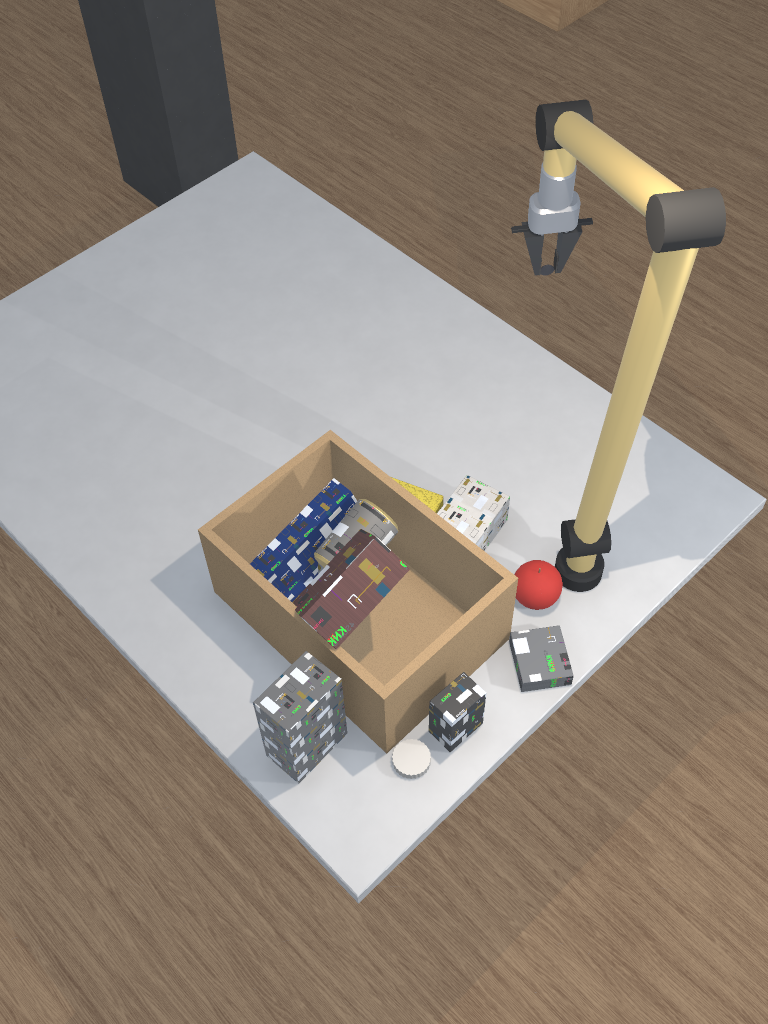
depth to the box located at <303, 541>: 162 cm.
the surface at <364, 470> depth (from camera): 170 cm.
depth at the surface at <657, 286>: 118 cm.
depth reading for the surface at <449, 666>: 158 cm.
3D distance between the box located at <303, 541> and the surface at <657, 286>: 66 cm.
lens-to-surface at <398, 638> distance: 171 cm.
